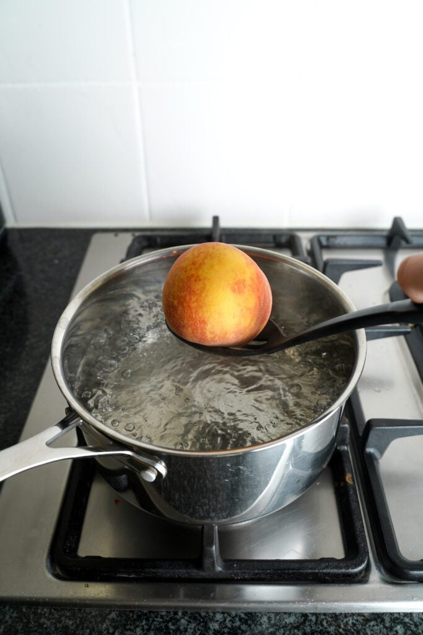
Would you mind estimating how wide the peach is in cm?
About 7.3 cm.

Estimate the distance from the camera to the black cast iron grate at (209, 543). Give it in cm.
Around 50.3 cm.

Give the depth of the peach relative to the camera. Give it in cm.
Maybe 49.3 cm.

